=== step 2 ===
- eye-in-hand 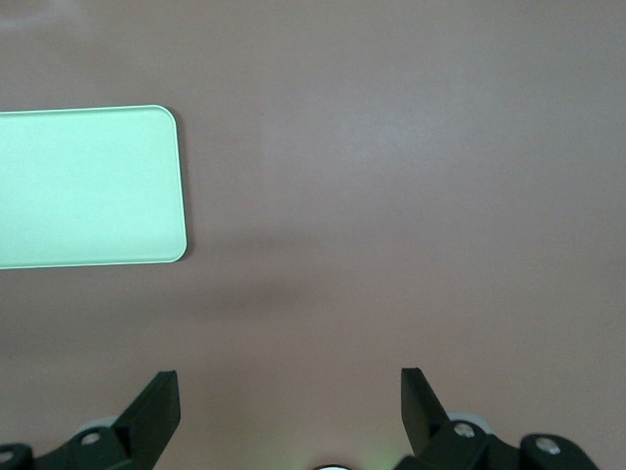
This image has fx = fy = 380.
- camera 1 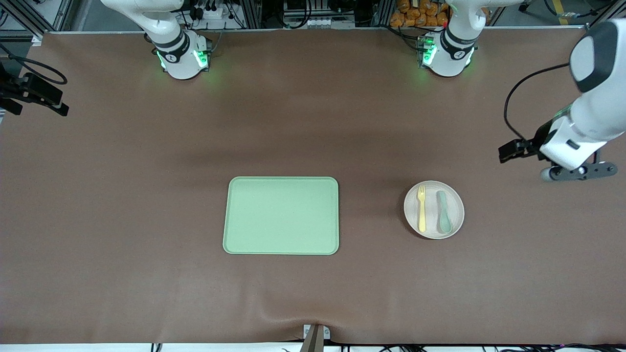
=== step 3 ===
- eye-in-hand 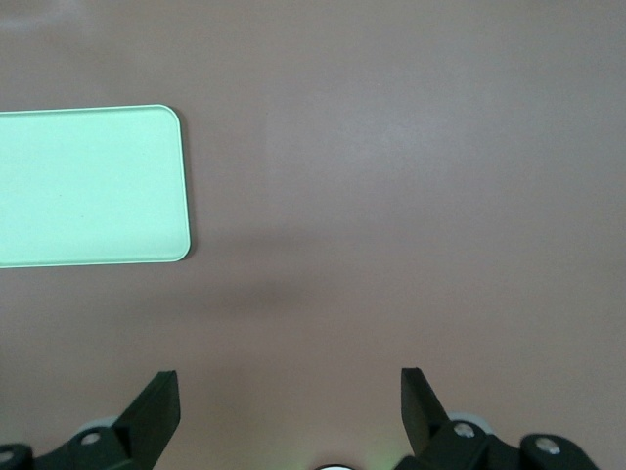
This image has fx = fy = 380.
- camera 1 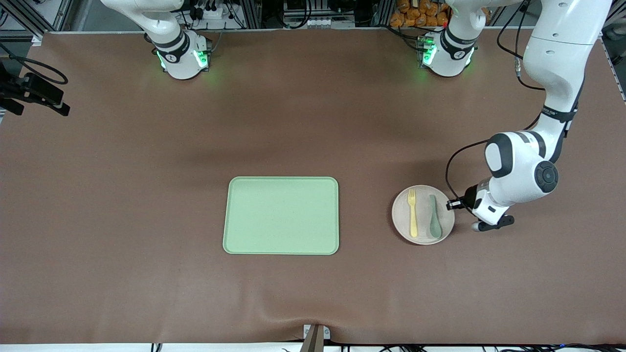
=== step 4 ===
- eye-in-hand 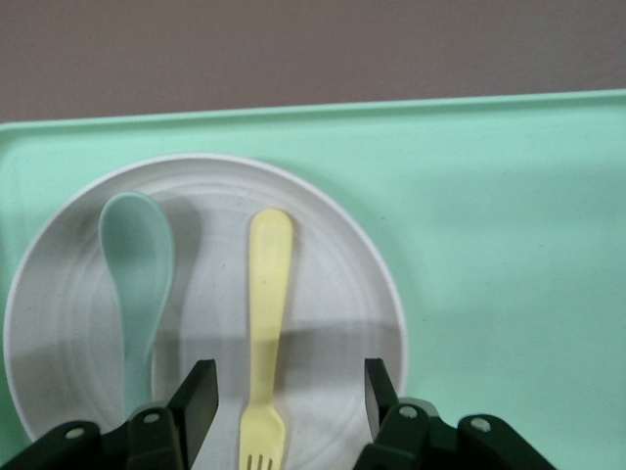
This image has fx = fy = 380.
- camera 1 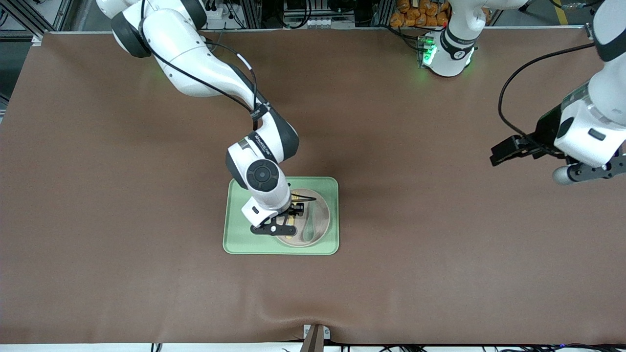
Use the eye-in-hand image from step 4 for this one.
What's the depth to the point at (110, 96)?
20.1 centimetres
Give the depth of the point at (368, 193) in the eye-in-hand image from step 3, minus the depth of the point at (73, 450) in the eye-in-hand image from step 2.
54.5 centimetres
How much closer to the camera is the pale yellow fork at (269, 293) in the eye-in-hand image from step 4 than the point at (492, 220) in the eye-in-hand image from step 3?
45.0 centimetres
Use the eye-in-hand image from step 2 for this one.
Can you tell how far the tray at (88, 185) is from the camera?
65.0 centimetres
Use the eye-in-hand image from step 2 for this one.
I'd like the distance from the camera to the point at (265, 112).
62.8 centimetres
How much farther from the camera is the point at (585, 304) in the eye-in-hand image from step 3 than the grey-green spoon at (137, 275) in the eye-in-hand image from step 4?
46.4 centimetres
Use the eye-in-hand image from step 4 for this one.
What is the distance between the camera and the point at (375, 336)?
20.0 centimetres
